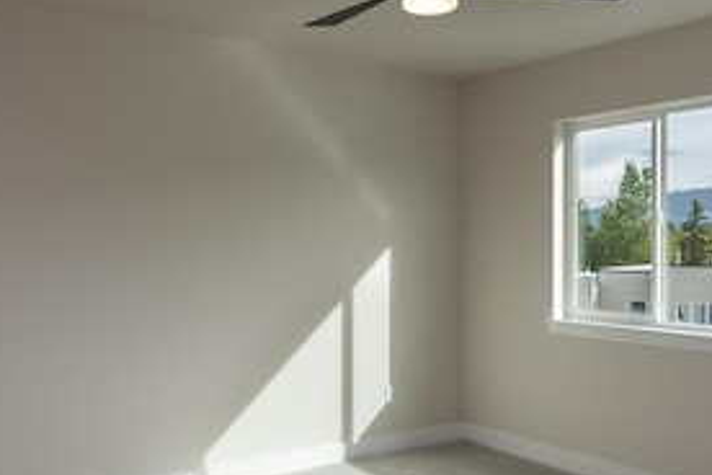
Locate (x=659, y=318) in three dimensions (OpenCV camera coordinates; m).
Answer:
(1.71, 0.46, 4.62)

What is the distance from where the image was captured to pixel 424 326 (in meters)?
5.55

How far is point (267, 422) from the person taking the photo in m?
4.79

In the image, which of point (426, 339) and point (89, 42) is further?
point (426, 339)

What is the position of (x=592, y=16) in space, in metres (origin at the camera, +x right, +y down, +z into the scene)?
(1.18, -1.10, 4.13)

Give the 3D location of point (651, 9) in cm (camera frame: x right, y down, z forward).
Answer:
(144, -111, 402)

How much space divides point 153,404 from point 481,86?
2.98 metres

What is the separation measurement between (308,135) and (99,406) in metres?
1.98

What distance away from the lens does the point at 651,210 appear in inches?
185

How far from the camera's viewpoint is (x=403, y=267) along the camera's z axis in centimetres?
545

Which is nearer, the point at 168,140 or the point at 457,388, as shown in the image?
the point at 168,140

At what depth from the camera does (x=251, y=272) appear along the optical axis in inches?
187

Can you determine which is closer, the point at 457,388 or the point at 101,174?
the point at 101,174

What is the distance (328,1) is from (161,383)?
2180mm

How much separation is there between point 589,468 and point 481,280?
144 centimetres

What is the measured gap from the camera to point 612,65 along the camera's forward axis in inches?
185

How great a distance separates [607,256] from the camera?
4.95 metres

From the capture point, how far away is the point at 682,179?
455 centimetres

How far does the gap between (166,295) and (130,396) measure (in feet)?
1.85

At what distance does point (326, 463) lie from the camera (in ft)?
16.4

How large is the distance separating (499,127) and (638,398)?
1967 mm
